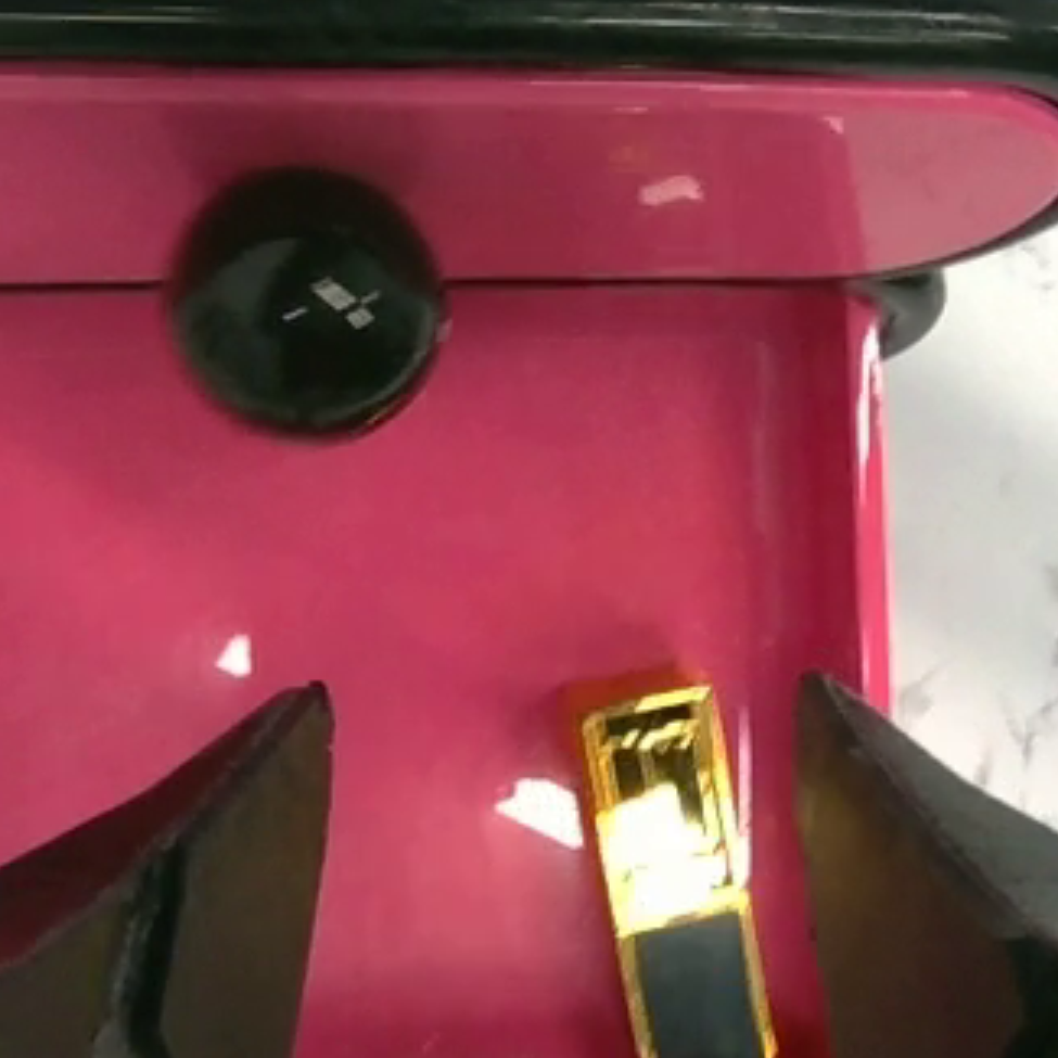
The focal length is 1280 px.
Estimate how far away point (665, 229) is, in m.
0.16
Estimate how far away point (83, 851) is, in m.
0.10
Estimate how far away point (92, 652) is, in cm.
22.1
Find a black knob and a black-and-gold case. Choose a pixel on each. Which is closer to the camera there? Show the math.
Black knob: pixel (307, 301), depth ≈ 13.3 cm
Black-and-gold case: pixel (678, 893), depth ≈ 21.6 cm
Compare the depths: 13.3 < 21.6
Closer: black knob
